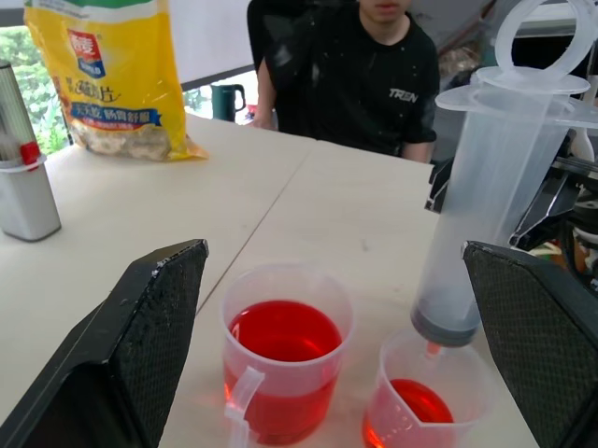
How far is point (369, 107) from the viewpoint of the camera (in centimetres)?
102.4

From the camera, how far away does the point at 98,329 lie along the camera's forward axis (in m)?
0.06

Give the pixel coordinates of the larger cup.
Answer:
(285, 360)

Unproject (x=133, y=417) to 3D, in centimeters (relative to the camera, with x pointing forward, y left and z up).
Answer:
(6.2, 2.8, -3.2)

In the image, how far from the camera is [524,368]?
7.5 centimetres

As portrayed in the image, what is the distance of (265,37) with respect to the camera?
112.1 centimetres

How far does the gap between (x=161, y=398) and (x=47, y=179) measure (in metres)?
0.44

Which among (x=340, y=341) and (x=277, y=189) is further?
(x=277, y=189)

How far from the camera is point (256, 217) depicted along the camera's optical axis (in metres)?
0.51

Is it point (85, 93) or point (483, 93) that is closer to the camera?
point (483, 93)

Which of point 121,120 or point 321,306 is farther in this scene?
point 121,120

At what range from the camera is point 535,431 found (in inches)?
2.73

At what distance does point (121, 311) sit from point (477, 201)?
0.477 ft

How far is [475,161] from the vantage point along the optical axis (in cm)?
15.4

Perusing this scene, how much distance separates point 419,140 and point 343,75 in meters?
0.31

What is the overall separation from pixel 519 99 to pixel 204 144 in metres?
0.62

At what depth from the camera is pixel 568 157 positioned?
16.6cm

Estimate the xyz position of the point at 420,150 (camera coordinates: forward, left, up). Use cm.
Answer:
(112.9, -37.6, 23.5)
